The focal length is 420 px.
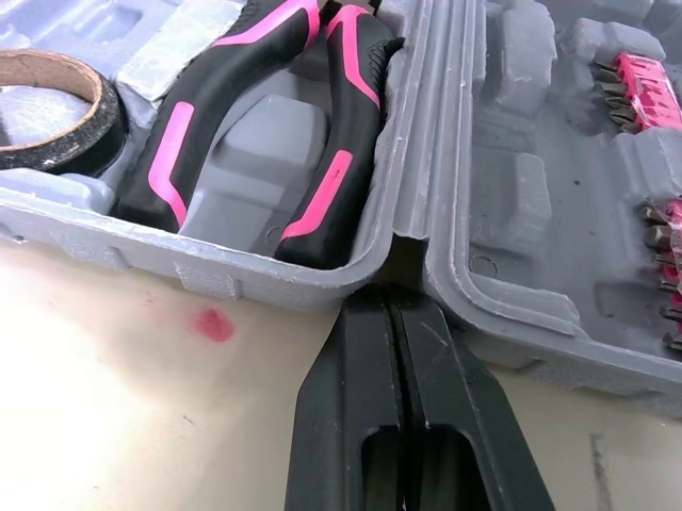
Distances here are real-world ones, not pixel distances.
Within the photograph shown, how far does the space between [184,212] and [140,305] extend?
0.03 meters

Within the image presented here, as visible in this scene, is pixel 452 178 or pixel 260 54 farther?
pixel 260 54

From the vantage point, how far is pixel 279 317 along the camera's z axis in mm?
99

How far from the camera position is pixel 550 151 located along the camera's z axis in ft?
0.45

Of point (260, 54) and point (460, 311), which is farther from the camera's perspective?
point (260, 54)

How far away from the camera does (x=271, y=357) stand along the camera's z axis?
0.10 m

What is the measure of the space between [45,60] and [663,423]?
17.5 centimetres

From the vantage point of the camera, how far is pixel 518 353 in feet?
0.27

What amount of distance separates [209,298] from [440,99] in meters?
0.08

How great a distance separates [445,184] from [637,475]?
7.8 cm

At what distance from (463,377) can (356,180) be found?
0.166ft

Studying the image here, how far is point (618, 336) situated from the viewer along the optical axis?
4.07 inches

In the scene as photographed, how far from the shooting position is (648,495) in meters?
0.09

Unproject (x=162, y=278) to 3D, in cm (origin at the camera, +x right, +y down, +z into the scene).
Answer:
(-4.4, 0.5, 10.0)

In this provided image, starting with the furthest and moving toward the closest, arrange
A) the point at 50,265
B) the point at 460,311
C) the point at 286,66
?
the point at 286,66 → the point at 50,265 → the point at 460,311

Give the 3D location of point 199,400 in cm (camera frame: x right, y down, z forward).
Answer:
(-3.1, 3.1, 9.0)

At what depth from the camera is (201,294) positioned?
0.10 meters

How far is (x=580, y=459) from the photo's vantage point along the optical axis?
0.09m

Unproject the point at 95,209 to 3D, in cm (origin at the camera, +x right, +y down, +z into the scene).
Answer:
(-5.2, -1.0, 8.7)

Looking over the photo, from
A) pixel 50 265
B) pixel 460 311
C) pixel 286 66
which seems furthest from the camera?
pixel 286 66

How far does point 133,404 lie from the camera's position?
0.290 feet

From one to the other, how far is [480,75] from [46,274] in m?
0.12
